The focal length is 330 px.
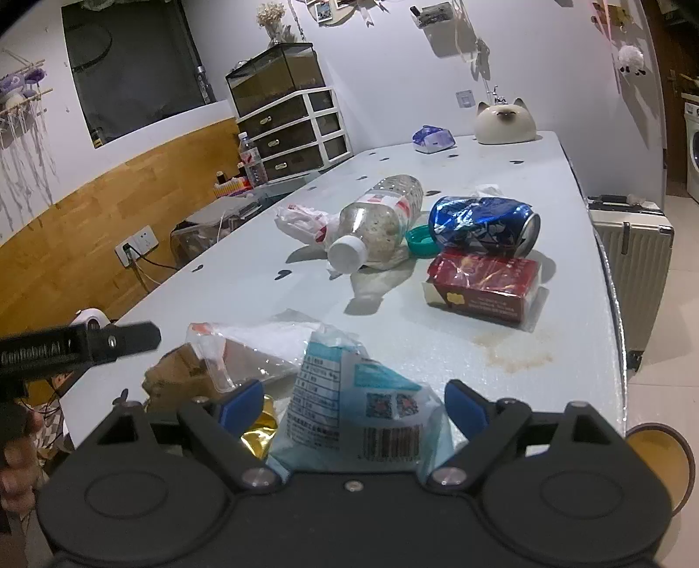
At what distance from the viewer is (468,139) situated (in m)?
0.868

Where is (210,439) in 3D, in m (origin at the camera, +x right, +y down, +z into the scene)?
(-0.035, 0.032, 0.067)

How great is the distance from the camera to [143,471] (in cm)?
4.9

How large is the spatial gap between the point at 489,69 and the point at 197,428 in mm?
1114

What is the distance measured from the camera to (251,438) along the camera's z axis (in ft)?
0.627

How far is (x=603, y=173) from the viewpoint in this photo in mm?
749

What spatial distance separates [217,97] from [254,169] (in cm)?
60.3

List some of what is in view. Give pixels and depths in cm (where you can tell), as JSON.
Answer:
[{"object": "crushed blue can", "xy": [481, 226], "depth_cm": 25.5}, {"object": "red box", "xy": [484, 284], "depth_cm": 23.4}, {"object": "white crumpled bag", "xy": [301, 220], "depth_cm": 41.9}, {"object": "suitcase", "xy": [628, 262], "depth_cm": 67.9}, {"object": "teal cap", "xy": [421, 240], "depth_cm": 34.8}, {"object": "round brown-rimmed container", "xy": [659, 459]}]

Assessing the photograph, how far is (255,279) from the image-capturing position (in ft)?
1.423

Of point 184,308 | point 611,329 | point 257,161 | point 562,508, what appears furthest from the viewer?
point 257,161

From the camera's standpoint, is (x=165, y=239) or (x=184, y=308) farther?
(x=165, y=239)

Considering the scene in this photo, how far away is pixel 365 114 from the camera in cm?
105.1

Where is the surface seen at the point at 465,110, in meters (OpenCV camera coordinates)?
(0.353, -0.629, 0.881)

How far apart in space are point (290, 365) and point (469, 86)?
1028 millimetres

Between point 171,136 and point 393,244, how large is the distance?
4.104 ft

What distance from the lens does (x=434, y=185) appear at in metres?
0.553

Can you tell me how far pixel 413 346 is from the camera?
0.238m

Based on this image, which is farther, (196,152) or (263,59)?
(196,152)
